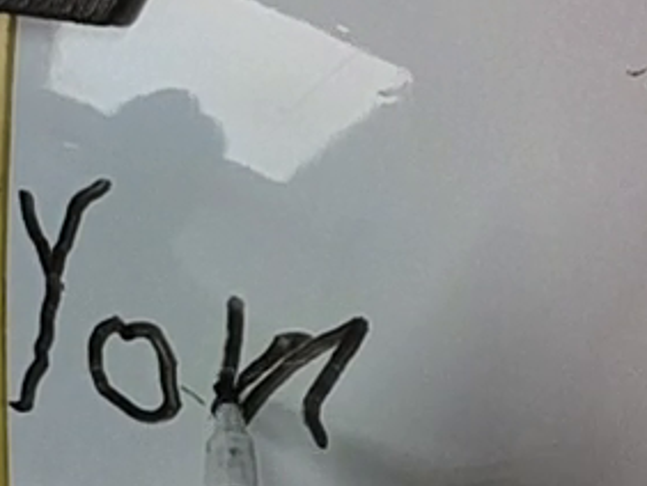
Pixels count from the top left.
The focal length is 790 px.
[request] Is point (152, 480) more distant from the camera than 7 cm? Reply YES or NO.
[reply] YES
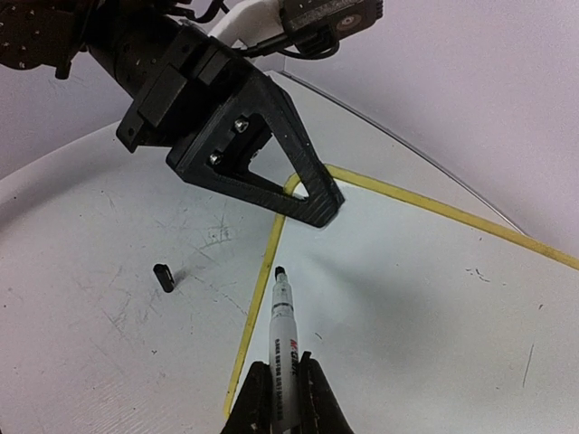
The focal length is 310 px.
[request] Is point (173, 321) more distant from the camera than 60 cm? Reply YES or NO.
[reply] NO
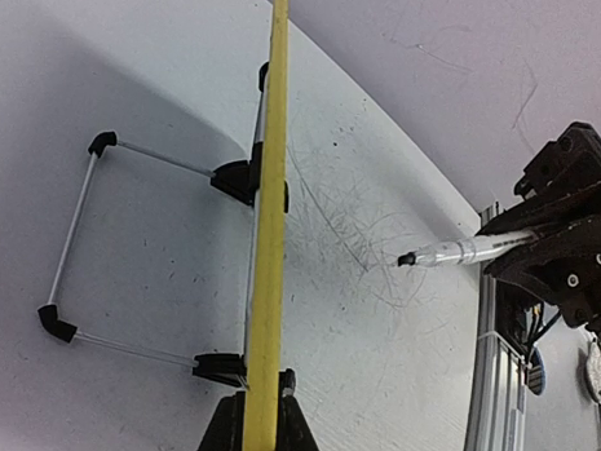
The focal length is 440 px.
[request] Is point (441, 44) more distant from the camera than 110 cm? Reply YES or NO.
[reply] NO
